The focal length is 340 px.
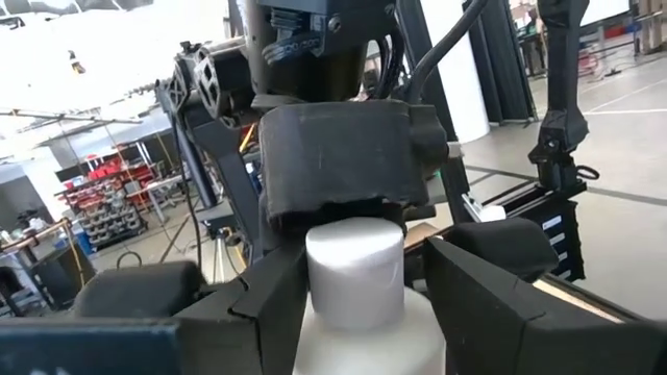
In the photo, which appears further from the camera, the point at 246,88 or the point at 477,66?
the point at 477,66

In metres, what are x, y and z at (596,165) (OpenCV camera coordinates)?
(1.972, -0.194, 2.533)

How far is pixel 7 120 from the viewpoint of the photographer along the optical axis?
13.337 feet

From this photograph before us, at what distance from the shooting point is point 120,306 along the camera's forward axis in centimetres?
11.2

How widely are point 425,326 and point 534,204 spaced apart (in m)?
0.67

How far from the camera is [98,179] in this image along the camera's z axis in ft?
15.02

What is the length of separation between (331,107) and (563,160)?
2.366 feet

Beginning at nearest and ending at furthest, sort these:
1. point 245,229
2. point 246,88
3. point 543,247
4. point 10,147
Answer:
point 543,247, point 246,88, point 245,229, point 10,147

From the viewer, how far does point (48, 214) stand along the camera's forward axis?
4328 mm

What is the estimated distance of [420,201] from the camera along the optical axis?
3.86 inches

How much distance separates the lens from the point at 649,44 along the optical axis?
4.53 m

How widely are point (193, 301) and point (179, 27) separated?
5.18 meters

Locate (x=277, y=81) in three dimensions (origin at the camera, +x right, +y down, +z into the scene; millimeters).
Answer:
(-26, -47, 146)

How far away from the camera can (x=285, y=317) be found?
7.7 cm

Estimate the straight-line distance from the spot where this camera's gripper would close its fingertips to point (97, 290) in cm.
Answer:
9.3

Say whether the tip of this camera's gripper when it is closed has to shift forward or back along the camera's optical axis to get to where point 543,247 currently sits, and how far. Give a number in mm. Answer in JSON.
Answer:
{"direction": "forward", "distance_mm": 30}

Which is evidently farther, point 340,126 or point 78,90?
point 78,90

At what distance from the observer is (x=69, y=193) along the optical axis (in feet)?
14.62

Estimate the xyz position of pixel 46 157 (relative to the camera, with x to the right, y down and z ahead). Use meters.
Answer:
(-3.729, -0.422, 4.291)

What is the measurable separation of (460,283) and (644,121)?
4032 mm

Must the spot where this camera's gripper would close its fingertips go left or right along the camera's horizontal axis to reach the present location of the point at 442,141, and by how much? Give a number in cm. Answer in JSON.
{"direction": "right", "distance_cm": 2.2}

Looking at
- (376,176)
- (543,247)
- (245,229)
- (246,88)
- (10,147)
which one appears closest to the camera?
(376,176)

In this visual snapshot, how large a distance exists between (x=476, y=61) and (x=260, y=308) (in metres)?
4.38

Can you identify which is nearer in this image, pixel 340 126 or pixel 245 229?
pixel 340 126

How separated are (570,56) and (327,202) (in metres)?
0.64

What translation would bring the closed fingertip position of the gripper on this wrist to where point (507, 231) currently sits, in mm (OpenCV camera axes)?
(61, -2, 32)

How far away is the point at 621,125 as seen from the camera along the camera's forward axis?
3.07 metres
